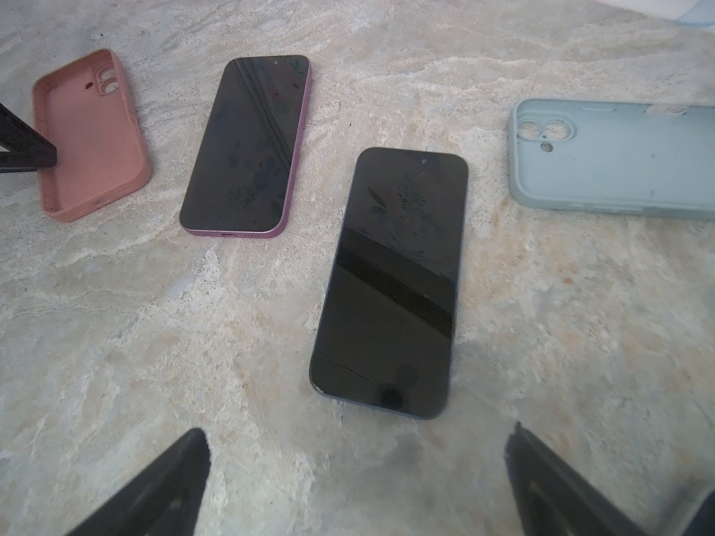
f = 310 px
If the gripper must move away from the purple phone @ (248, 142), should it shift left or right in this view?
[A] right [B] left
[A]
After turning the image a quarter turn clockwise, would the purple phone @ (248, 142) sit below or above the dark phone @ (394, 277)?
[A] above [B] below
[A]
